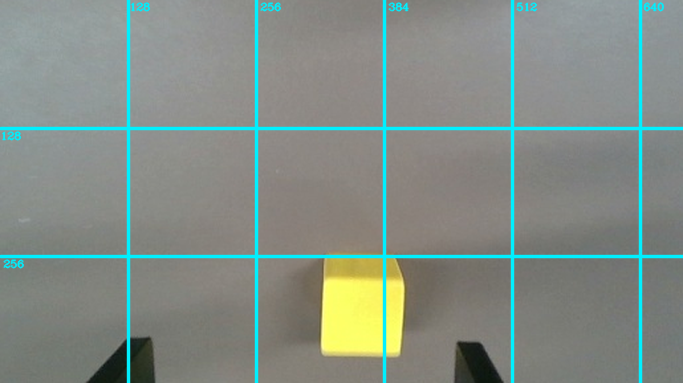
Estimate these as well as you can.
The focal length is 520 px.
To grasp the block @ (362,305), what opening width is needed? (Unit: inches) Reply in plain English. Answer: Approximately 1.9 inches.
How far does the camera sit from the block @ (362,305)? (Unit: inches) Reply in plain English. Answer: 12.2 inches.
